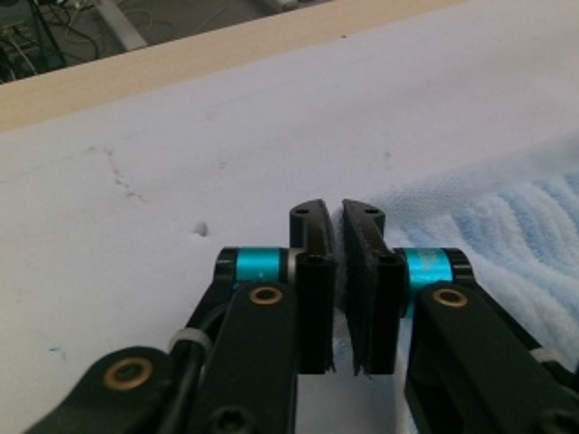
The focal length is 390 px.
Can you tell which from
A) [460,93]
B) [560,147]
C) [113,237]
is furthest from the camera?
[460,93]

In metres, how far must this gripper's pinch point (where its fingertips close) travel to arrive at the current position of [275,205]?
0.045

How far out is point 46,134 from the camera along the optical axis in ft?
0.579

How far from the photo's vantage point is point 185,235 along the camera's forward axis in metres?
0.144

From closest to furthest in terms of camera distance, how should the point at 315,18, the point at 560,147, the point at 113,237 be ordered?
the point at 113,237, the point at 560,147, the point at 315,18

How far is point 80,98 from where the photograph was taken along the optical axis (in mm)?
195

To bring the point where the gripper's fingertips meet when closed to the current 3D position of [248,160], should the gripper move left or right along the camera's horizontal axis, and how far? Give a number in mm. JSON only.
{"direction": "left", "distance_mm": 29}

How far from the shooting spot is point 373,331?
0.076 metres

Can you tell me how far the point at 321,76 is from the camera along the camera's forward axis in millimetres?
203

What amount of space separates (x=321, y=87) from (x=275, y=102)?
0.025 metres

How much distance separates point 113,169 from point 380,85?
5.26 inches

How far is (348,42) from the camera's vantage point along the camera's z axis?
22.3cm

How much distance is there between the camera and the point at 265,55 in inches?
8.54

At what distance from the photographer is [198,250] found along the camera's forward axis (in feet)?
0.459

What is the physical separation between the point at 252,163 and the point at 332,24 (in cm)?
12.6

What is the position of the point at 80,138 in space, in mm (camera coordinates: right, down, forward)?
(-94, -35, 175)

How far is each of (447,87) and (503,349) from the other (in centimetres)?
17.2

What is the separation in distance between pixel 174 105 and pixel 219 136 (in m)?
0.032

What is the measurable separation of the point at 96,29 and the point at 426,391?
1639 millimetres

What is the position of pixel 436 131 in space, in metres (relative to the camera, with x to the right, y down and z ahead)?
(0.067, -0.039, 0.178)

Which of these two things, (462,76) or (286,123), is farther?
(462,76)

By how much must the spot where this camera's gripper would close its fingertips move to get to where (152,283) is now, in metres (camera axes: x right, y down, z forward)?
(-0.058, 0.016, 0.020)

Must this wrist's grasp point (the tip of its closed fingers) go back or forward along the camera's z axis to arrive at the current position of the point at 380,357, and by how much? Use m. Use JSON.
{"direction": "back", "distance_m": 0.034}

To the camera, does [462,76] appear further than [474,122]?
Yes

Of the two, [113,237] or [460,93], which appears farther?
[460,93]

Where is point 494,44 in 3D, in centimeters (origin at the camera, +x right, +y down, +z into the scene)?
(11.8, -10.0, 22.3)

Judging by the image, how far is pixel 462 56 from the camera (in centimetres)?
21.5
